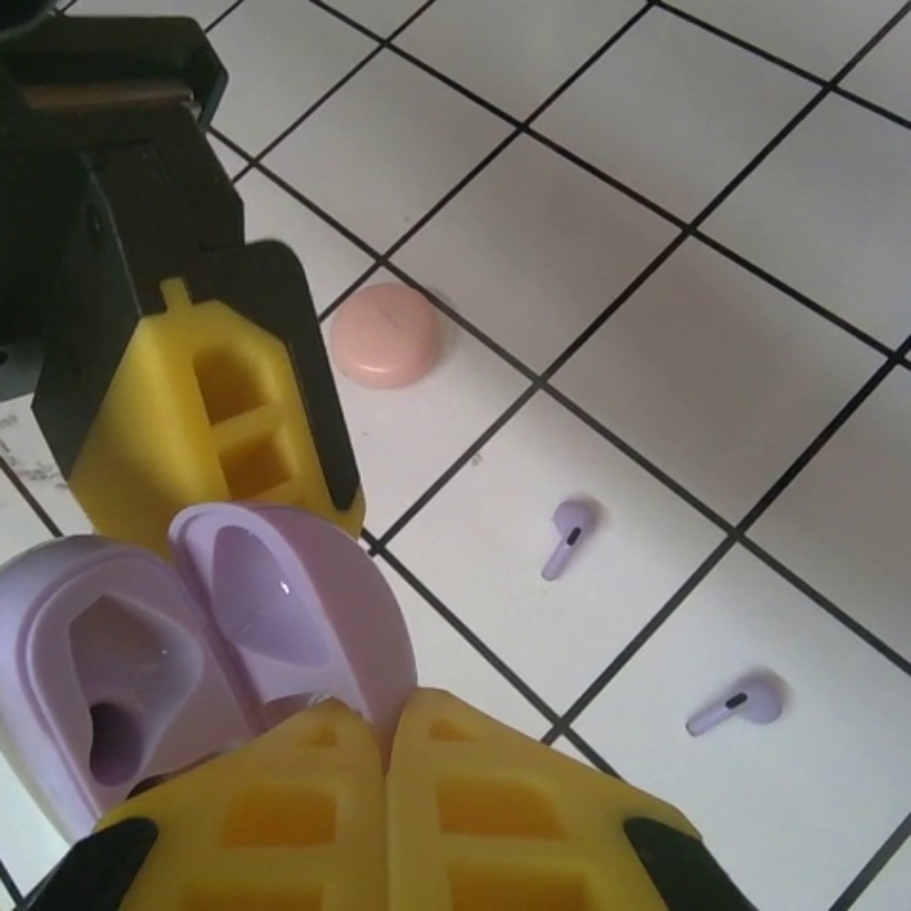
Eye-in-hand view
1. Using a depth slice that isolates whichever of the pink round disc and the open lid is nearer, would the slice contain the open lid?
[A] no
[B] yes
[B] yes
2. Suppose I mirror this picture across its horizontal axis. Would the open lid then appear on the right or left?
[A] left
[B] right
[A] left
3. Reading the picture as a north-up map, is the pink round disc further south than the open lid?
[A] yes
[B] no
[B] no
